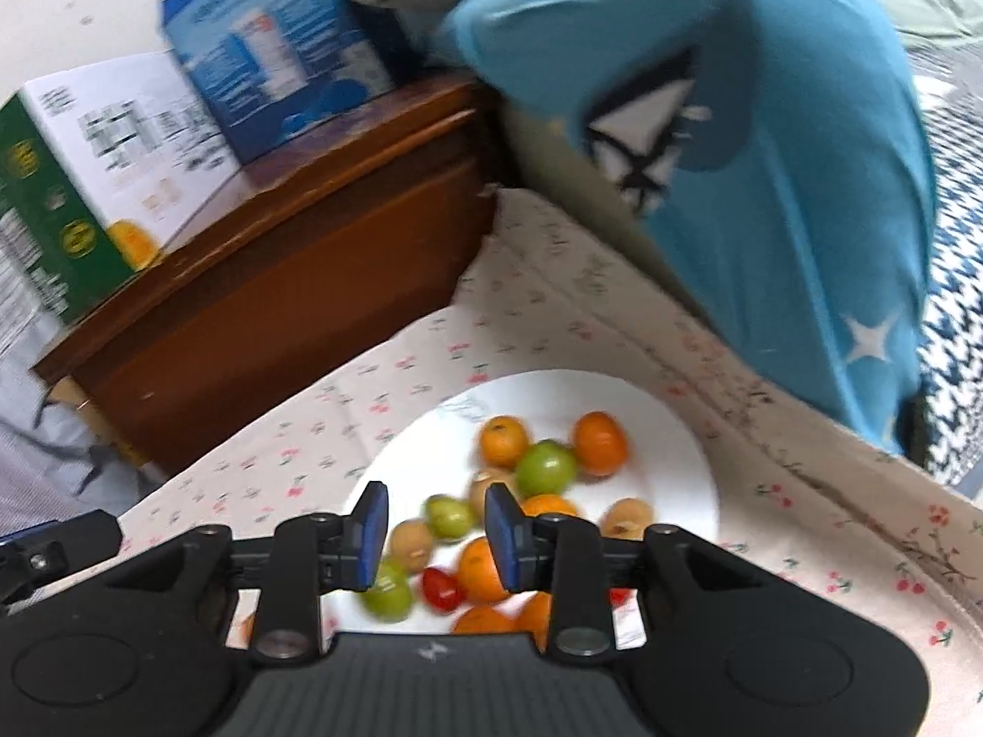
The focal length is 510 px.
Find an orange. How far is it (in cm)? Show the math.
Location: (600, 444)
Endpoints: (585, 414), (614, 472)
Size in pixels = √((614 − 585)² + (472 − 414)²) = 65 px
Real size ≈ 3.2 cm
Depth = focal length × real size ÷ size in pixels = 510 × 3.2 ÷ 65 = 25.1 cm
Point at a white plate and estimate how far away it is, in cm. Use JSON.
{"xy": [432, 459], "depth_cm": 31.0}
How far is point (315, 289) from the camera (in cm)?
41.6
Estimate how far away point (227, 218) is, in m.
0.351
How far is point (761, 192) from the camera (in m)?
0.120
